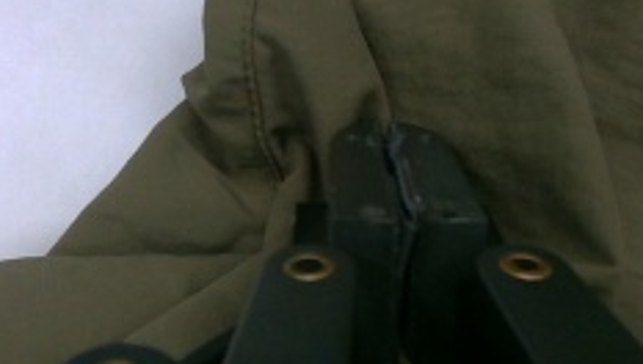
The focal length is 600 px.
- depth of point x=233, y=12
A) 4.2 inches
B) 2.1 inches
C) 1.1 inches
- A) 4.2 inches
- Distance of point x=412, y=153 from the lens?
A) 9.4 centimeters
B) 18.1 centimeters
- A) 9.4 centimeters
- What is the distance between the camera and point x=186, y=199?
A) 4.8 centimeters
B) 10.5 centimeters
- B) 10.5 centimeters
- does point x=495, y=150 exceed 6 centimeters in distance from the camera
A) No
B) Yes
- B) Yes
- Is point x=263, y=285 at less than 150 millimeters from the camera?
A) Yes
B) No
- A) Yes
